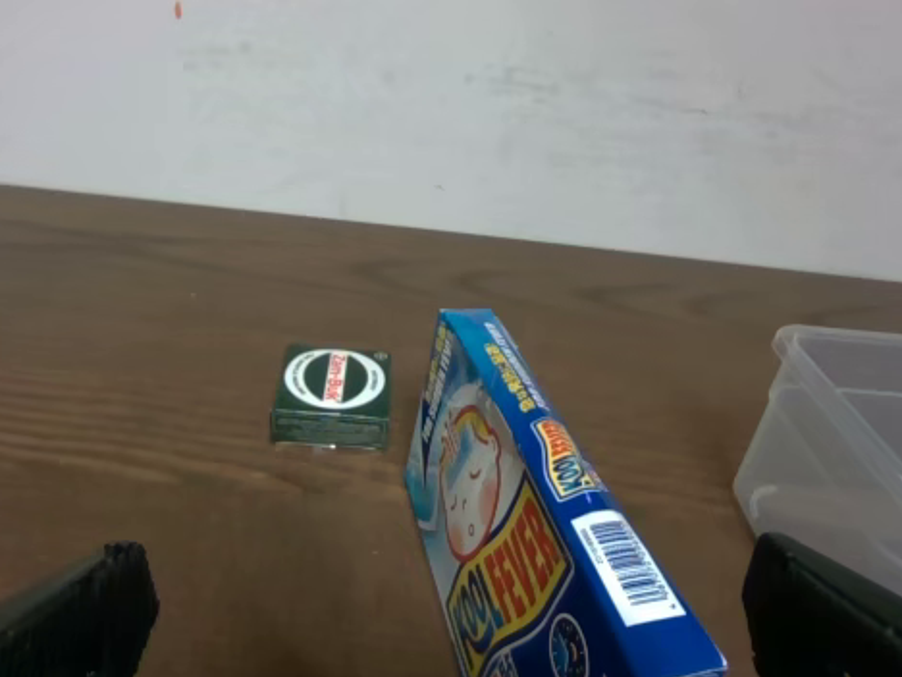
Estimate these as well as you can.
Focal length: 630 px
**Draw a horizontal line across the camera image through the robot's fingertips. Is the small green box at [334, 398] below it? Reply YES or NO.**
NO

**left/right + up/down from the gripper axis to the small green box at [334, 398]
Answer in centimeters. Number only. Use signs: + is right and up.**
-5.4, -10.0

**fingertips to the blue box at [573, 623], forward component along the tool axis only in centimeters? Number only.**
4.7

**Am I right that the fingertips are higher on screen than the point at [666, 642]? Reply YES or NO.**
YES

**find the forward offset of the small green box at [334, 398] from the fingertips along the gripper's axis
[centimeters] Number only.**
22.0

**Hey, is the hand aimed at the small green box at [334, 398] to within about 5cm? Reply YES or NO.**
NO

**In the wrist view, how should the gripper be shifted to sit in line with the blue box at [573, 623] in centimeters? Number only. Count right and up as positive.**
3.8, -6.8

